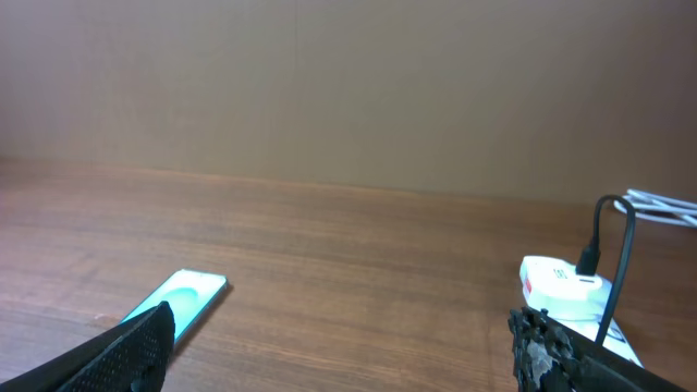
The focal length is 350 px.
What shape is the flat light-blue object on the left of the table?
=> Rectangular
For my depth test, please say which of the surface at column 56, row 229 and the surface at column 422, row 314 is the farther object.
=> surface at column 56, row 229
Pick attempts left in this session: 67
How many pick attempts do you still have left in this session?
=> 67 pick attempts
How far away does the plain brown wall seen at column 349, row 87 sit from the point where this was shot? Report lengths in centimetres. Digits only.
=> 57.9
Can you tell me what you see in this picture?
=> I see a brown wooden table against a plain wall, with a flat light-blue object on the left, a white device with a black cable and a coiled white cord on the right, and my black gripper fingers at the bottom.
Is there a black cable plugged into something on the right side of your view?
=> Yes, there is.
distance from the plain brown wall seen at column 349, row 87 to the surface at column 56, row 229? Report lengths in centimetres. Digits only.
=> 48.5
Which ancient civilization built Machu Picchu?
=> Machu Picchu was built by the Inca civilization.
